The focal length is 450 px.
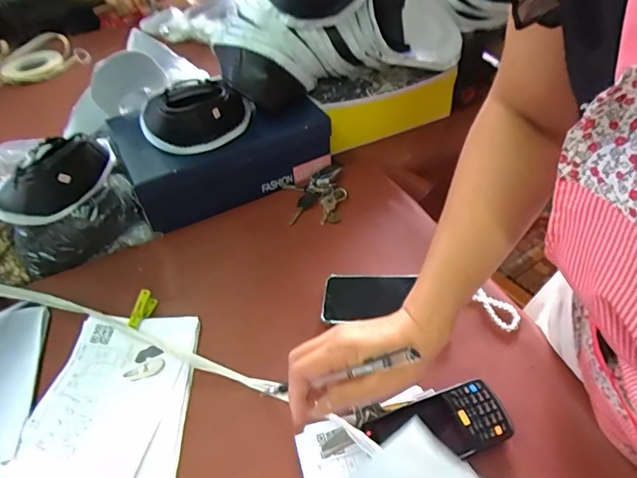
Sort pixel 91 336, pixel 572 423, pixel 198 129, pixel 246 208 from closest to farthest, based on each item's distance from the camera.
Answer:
1. pixel 572 423
2. pixel 91 336
3. pixel 198 129
4. pixel 246 208

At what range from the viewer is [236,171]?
707 mm

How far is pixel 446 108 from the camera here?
0.910m

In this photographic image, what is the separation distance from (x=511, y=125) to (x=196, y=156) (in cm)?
46.8

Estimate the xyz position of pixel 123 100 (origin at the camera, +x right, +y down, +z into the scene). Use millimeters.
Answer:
(-361, -256, 840)

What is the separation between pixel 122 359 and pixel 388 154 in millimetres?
574

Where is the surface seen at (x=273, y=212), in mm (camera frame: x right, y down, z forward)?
(-72, -42, 732)

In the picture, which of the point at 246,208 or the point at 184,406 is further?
the point at 246,208

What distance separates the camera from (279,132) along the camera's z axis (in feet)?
2.337

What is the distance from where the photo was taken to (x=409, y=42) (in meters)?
0.836

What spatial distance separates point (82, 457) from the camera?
488 millimetres

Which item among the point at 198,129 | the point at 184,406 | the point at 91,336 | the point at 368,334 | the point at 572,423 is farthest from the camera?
the point at 198,129

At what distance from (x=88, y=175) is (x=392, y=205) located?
453 mm

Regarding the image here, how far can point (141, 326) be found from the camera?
592 millimetres

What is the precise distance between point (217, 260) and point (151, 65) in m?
0.393

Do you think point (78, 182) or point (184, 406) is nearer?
point (184, 406)

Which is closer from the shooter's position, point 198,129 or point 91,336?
point 91,336

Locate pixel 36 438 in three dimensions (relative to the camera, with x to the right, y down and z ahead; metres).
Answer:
(-0.311, 0.220, 0.502)

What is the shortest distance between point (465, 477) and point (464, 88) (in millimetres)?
780

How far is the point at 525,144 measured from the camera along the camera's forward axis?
1.237ft

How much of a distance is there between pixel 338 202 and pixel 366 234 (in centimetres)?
7.1

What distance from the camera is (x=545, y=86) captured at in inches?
13.24

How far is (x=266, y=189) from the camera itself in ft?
2.530
